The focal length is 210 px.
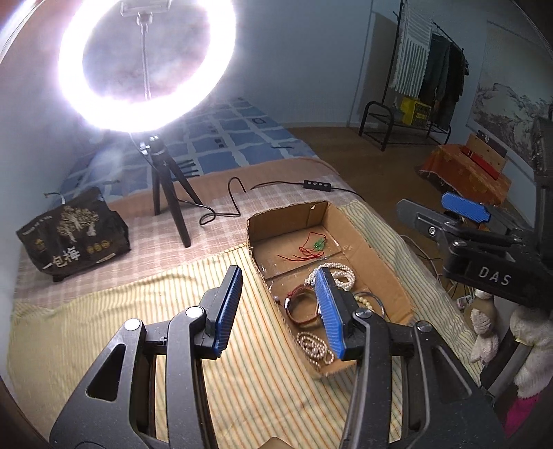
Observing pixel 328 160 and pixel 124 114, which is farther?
pixel 328 160

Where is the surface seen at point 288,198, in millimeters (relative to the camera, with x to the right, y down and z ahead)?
(27, -47, 494)

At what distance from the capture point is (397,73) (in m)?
1.284

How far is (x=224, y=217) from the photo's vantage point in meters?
0.436

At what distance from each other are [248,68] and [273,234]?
4.780 feet

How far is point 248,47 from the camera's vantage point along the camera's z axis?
1159 millimetres

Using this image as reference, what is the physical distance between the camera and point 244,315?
289 mm

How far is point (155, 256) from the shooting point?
0.349 m

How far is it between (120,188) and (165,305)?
41.5 centimetres

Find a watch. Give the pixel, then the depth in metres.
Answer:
(300, 307), 0.303 metres

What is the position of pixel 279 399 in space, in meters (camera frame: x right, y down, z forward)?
(0.003, 0.234, 0.203)

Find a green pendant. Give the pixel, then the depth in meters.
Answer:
(319, 244), 0.382 meters

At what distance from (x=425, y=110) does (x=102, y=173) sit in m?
2.600

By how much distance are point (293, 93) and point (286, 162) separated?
129.6cm

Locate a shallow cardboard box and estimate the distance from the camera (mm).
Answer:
[380, 265], 305 mm

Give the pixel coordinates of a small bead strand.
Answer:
[314,345]

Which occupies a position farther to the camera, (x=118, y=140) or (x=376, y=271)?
(x=118, y=140)

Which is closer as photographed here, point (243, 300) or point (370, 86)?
point (243, 300)

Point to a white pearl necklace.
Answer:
(340, 270)

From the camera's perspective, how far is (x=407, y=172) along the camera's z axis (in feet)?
4.671

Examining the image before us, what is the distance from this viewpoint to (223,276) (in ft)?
1.101

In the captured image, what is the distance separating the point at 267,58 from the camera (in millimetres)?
1277
